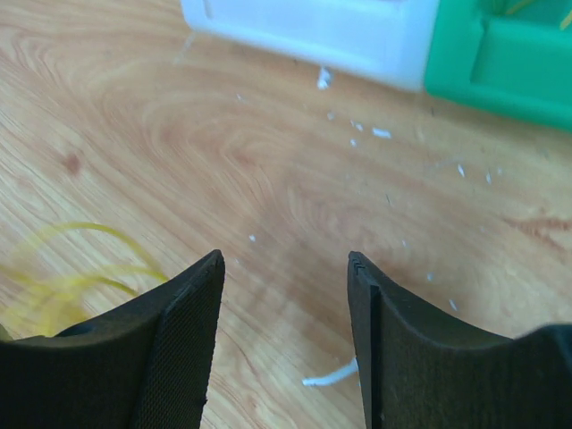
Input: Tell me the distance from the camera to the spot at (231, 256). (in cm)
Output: Approx. 19.4 cm
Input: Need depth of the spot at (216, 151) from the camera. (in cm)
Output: Approx. 20.8 cm
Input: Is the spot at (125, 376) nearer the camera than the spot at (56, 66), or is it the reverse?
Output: The spot at (125, 376)
